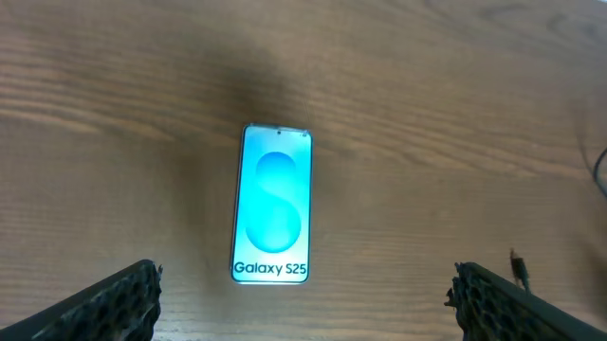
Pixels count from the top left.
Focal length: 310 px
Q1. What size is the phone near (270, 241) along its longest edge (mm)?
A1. I'd guess 147 mm.

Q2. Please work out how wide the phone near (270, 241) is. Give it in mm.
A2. 69 mm, roughly.

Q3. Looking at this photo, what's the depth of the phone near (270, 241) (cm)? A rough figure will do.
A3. 28 cm or so.

